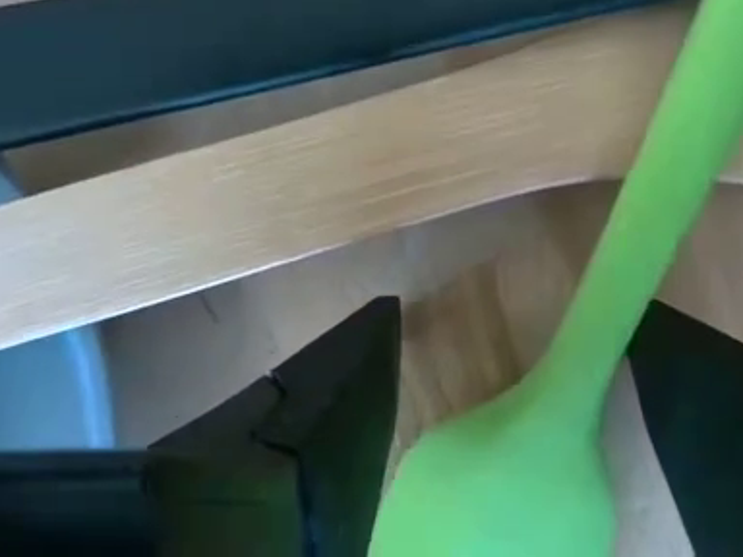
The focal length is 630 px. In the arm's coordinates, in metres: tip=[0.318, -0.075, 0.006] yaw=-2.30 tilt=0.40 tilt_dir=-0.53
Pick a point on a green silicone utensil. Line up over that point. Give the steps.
Green silicone utensil: at (498, 492)
Where the gripper would land: (519, 323)
Offset right in the image ≈ -0.003 m
Offset up in the image ≈ -0.024 m
Image right, in the arm's axes = (cos(yaw), sin(yaw)) = (cos(-2.30), sin(-2.30)) = (-0.666, -0.746)
Image up, in the arm's axes = (-sin(yaw), cos(yaw)) = (0.746, -0.666)
Move = offset right * image right + offset up * image up = -0.003 * (-0.666, -0.746) + (-0.024) * (0.746, -0.666) = (-0.016, 0.018) m
New position = tip + move = (0.318, -0.075) + (-0.016, 0.018) = (0.302, -0.057) m
Distance to move = sqrt((-0.016)^2 + 0.018^2) = 0.024 m
Lined up before moving (within 0.02 m)? 0.024 >= 0.02, so no
